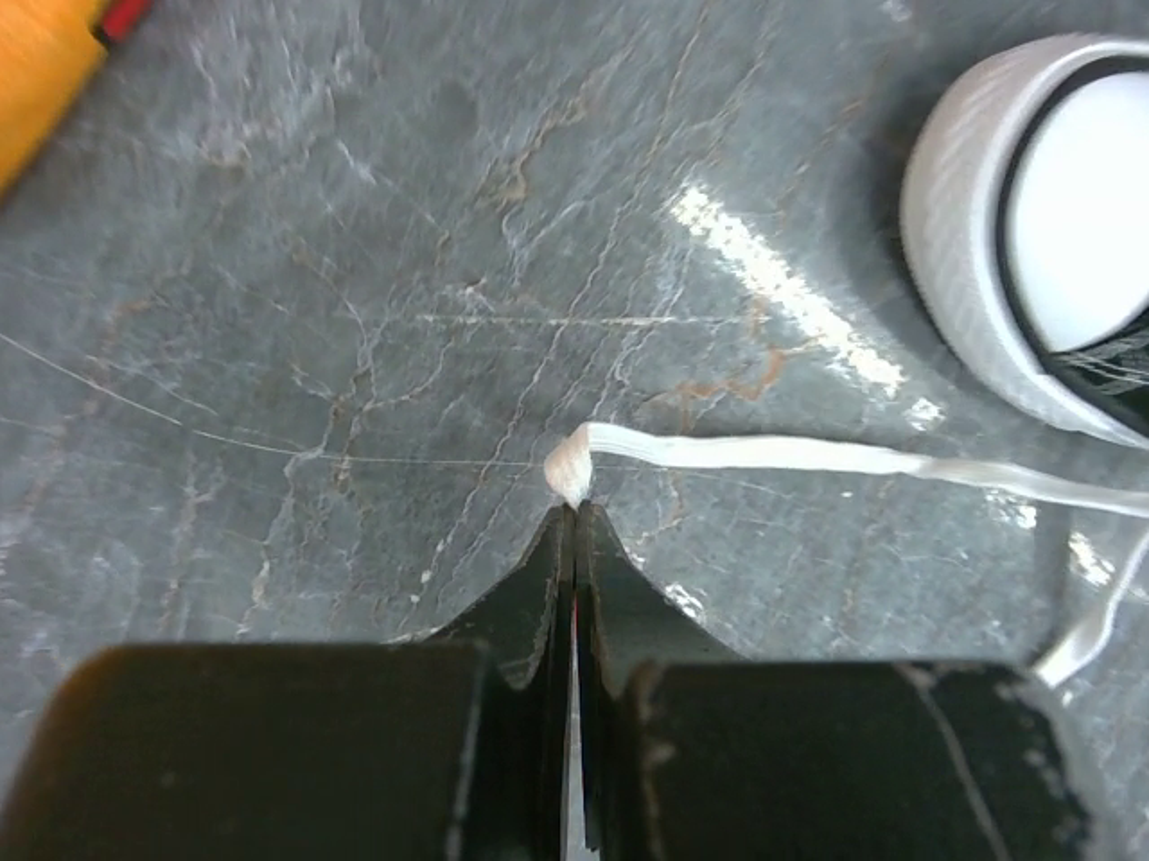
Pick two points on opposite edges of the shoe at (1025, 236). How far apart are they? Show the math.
Physical size ~ 8.7 cm
Edges: (1025, 45), (1025, 409)
Size in the image = 409 - 45 = 364 px
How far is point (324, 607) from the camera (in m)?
0.191
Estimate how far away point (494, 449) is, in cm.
18.8
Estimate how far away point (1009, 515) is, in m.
0.212
